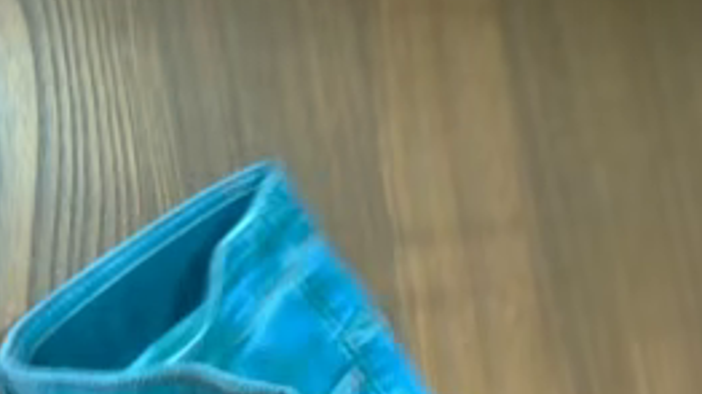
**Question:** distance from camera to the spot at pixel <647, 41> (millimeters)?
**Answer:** Looks like 605 mm.

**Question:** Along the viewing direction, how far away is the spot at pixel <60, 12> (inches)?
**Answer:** Depth: 13.9 in.

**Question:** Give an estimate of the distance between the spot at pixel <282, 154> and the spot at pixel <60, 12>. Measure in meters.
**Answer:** About 0.116 m.

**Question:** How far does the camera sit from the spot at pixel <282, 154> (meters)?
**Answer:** I'd estimate 0.408 m.

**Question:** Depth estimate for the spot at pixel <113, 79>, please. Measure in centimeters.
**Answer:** Around 36.4 cm.

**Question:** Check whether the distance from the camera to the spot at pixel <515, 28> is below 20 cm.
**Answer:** No.

